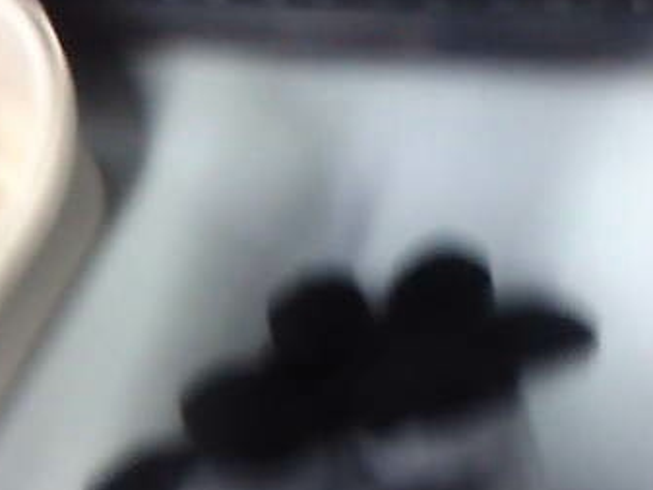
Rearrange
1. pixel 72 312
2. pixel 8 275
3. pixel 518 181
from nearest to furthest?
1. pixel 8 275
2. pixel 518 181
3. pixel 72 312

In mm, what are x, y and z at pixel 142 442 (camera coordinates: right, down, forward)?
(-40, 43, 191)

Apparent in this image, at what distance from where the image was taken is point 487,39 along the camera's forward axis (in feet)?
0.560

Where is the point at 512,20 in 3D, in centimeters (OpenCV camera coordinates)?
(3.5, -4.1, 16.5)

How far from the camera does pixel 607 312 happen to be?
17.1 cm

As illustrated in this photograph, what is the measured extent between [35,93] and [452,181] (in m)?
0.083

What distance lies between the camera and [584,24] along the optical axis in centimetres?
16.1

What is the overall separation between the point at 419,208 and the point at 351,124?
25mm

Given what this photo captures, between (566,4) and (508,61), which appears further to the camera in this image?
(508,61)

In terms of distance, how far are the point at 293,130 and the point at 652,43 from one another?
0.260 feet

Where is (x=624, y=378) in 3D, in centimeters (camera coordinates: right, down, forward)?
(5.8, 2.6, 16.6)

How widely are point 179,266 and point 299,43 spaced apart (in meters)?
0.055

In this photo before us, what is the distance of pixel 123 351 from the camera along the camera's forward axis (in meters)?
0.198

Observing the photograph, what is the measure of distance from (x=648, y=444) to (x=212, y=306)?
9.6 centimetres

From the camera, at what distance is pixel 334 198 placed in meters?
0.194

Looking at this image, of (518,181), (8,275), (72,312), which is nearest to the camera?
(8,275)

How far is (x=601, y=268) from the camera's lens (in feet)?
0.569

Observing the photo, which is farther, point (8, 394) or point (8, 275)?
point (8, 394)

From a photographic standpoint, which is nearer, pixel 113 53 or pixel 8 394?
pixel 8 394

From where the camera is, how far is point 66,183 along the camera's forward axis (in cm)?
17.8

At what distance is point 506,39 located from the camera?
0.555ft

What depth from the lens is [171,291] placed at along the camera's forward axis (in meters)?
0.199

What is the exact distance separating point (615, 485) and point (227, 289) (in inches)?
3.58
